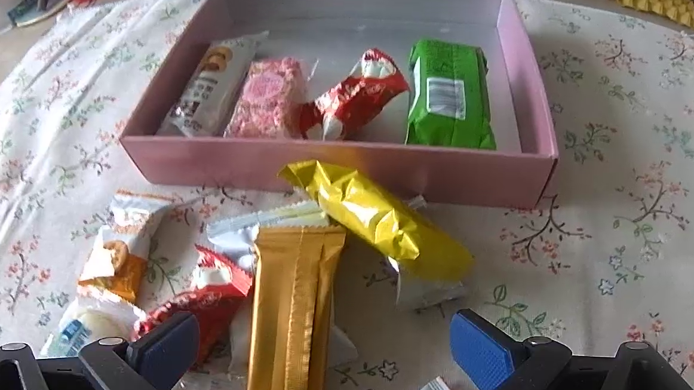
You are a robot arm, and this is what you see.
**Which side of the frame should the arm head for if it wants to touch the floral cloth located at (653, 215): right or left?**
Right

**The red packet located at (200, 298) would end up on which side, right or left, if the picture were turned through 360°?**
Left

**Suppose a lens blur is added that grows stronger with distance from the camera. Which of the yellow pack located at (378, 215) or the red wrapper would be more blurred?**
The red wrapper

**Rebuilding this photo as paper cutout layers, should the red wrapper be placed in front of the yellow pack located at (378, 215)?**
No

